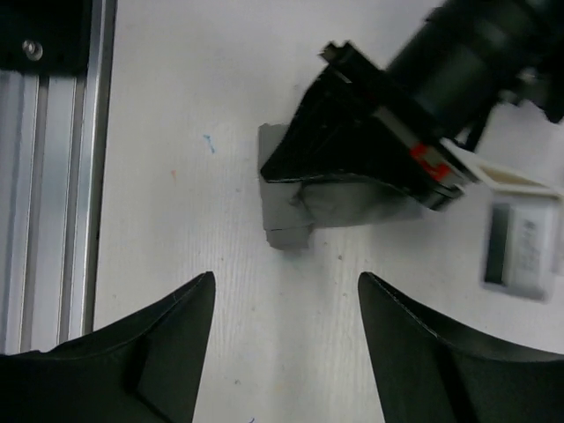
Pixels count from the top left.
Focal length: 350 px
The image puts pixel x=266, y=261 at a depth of 26.5 centimetres.
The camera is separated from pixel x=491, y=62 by 15.9 centimetres.
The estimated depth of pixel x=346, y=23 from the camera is 26.9 centimetres.
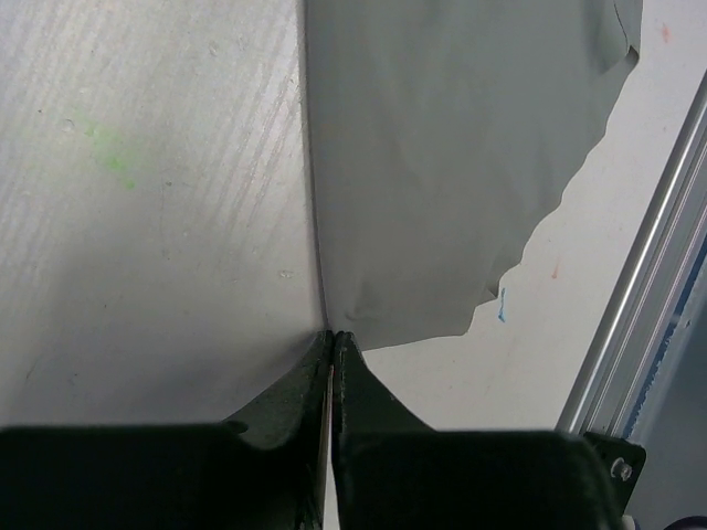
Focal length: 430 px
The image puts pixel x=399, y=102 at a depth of 14.6 centimetres.
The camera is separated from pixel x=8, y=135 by 9.8 centimetres.
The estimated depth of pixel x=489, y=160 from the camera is 17.2 centimetres.
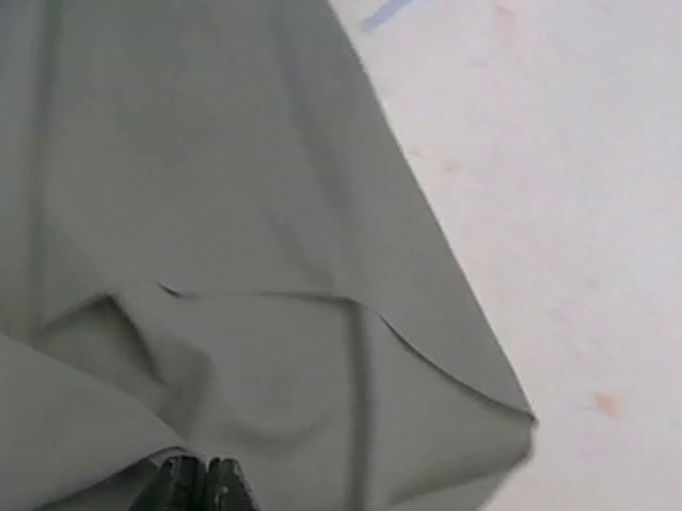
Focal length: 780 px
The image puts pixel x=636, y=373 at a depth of 24.6 centimetres.
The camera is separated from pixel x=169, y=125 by 20.1 centimetres.
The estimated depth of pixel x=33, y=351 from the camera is 16.9 centimetres.
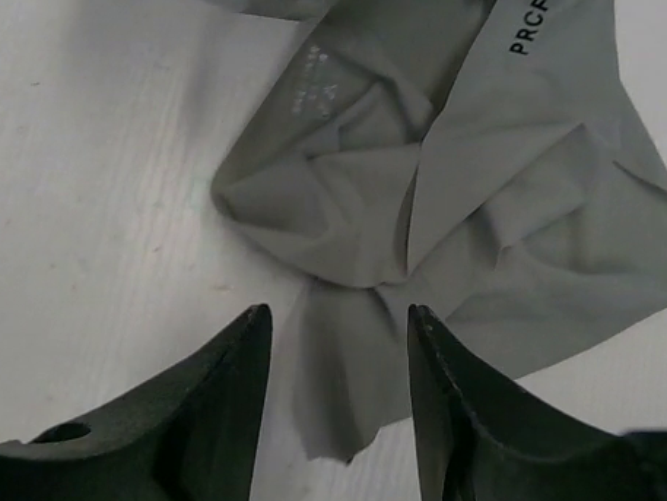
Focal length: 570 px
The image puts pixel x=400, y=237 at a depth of 22.1 centimetres.
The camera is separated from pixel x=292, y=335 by 21.3 centimetres.
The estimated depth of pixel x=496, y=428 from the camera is 7.2 centimetres.
